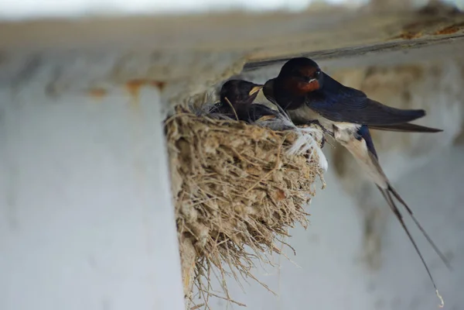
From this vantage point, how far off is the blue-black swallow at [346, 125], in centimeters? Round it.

Around 65 centimeters.

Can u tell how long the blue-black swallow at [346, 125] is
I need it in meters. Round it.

I'd say 0.17 meters.

